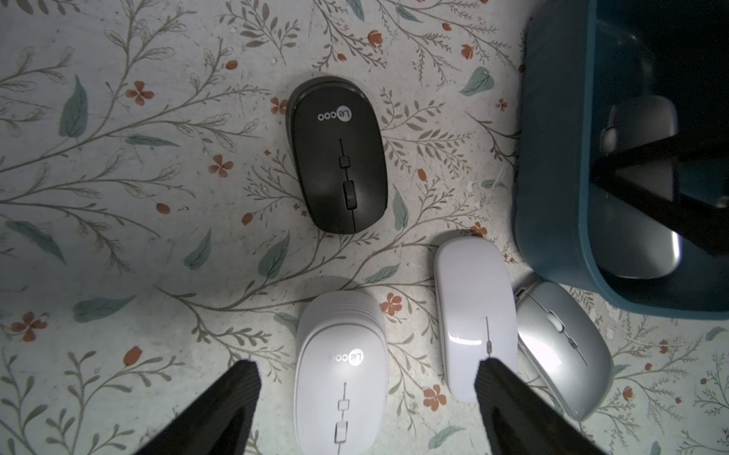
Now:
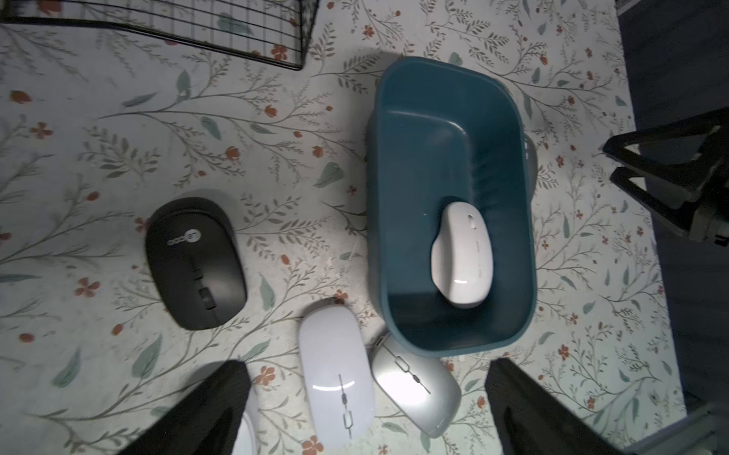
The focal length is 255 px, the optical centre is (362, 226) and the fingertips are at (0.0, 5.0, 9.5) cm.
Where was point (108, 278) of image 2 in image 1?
[242, 160]
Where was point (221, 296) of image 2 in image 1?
[363, 196]
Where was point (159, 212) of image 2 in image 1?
[302, 87]
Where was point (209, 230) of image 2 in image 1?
[360, 112]
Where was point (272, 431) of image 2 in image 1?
[394, 369]
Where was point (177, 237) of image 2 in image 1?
[328, 111]
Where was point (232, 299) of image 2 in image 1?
[374, 203]
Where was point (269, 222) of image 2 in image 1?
[408, 127]
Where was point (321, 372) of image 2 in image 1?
[463, 309]
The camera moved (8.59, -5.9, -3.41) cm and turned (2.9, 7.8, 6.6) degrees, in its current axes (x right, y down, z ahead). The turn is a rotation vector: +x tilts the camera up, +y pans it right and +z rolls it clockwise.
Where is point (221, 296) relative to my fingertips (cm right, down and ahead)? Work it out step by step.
In image 1: (363, 196)
Lens distortion: small
With the camera's turn undone = (363, 196) rotated by (-2.9, -7.8, -6.6) degrees = (325, 211)
Shift in x = 325 - 221 = 104 px
Pixels from centre = 325 - 362 = -37 px
Depth = (focal length * move right - pixels from centre * move ahead) / shift = (255 * 8.59 - (-37) * (-3.41)) / 104 = (2190.45 - 126.17) / 104 = 2064.28 / 104 = 19.8 cm
Right of the camera ≈ -11.0 cm
Down from the camera ≈ 5.1 cm
From the fingertips = (right, down, depth) - fingertips = (-11.0, 5.1, 19.8) - (0.0, 5.0, 9.5) = (-11.0, 0.1, 10.3) cm
Is that point where the fingertips would close? no
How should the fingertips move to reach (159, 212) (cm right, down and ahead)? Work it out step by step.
In image 1: (302, 87)
Lens distortion: small
With the camera's turn undone = (302, 87) rotated by (-2.9, -7.8, -6.6) degrees = (251, 107)
Shift in y = 107 - 212 = -105 px
Pixels from centre = 107 - 226 = -119 px
Depth = (focal length * move down - pixels from centre * move ahead) / shift = (255 * (-5.9) - (-119) * (-3.41)) / (-105) = (-1504.5 - 405.79) / (-105) = -1910.29 / (-105) = 18.2 cm
Right of the camera = (x - centre x) * depth / focal length = (159 - 362) * 18.2 / 255 = -14.5 cm
Down from the camera = (y - centre y) * depth / focal length = (212 - 226) * 18.2 / 255 = -1.0 cm
From the fingertips = (right, down, depth) - fingertips = (-14.5, -1.0, 18.2) - (0.0, 5.0, 9.5) = (-14.5, -6.0, 8.7) cm
Is that point where the fingertips would close? no
